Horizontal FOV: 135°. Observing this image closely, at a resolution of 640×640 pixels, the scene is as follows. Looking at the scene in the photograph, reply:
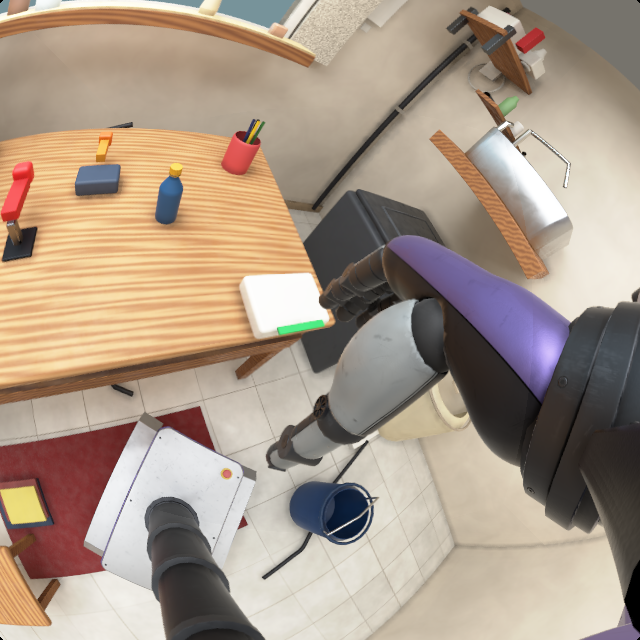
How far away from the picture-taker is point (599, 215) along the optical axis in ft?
2.54

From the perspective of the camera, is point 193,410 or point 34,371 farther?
point 193,410

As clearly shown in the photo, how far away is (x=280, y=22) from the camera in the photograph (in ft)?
2.37

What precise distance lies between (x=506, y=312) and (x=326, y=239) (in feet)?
4.46

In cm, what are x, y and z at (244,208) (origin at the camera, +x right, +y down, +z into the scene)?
(-25.2, -37.3, 83.1)

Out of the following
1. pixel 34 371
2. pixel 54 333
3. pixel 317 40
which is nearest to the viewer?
pixel 34 371

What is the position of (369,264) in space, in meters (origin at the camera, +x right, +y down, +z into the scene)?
(0.044, -0.049, 0.234)

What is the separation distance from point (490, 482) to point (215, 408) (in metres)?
1.87

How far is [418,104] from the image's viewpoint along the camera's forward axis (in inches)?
56.28

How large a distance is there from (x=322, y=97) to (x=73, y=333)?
5.655ft

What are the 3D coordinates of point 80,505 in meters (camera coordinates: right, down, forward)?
(-1.037, 0.803, 0.640)

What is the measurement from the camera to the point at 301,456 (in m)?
0.19

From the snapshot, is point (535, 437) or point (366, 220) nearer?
point (535, 437)

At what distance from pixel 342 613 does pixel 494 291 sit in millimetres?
1998

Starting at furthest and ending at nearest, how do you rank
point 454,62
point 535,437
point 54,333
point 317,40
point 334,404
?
point 454,62, point 317,40, point 54,333, point 334,404, point 535,437

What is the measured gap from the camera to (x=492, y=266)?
133.7 centimetres

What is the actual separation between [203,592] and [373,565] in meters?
1.65

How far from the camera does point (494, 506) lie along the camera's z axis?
4.465 ft

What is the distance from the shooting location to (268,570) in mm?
949

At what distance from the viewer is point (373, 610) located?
1029 mm

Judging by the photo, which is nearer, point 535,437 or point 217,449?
point 535,437

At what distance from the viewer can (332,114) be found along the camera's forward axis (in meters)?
1.42

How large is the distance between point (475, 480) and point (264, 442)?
1.52m
